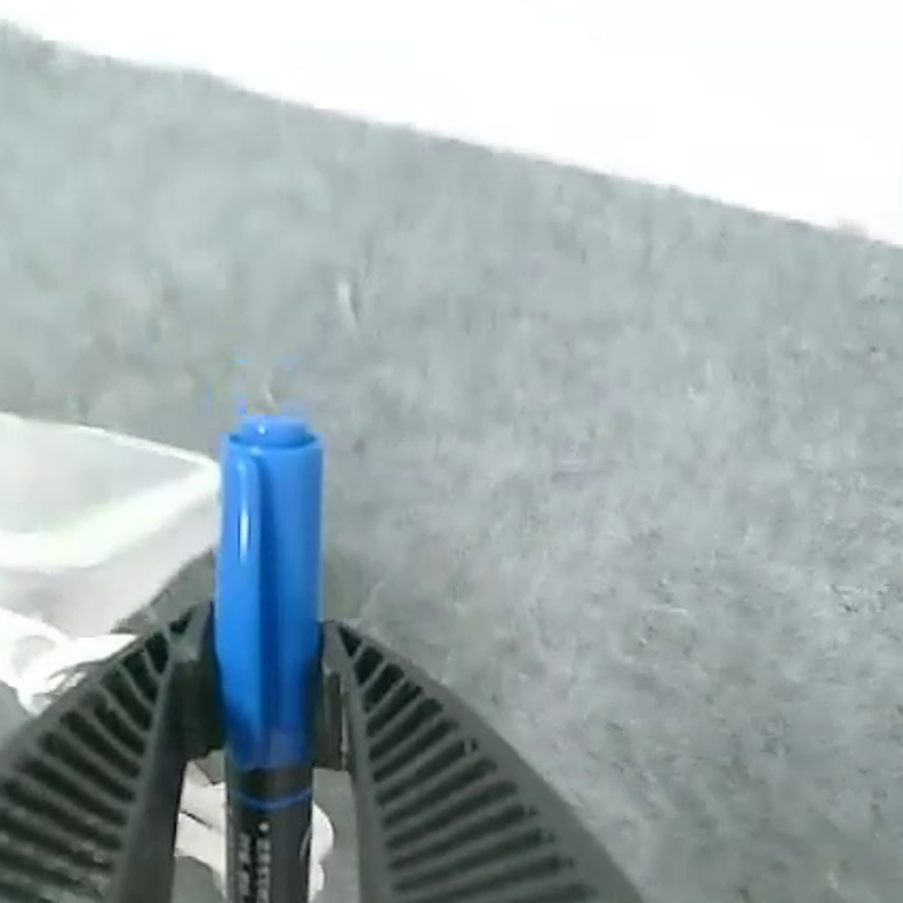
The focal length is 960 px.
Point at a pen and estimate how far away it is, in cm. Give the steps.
Location: (268, 566)
Opposite edges: (224, 703), (313, 705)
Size in pixels = √((313 - 224)² + (705 - 703)²) = 89 px
True size ≈ 1.1 cm
Distance = focal length · true size / size in pixels = 960 · 1.1 / 89 = 11.9 cm
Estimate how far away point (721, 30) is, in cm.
35.0
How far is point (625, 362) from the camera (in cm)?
35.4
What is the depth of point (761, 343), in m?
0.36
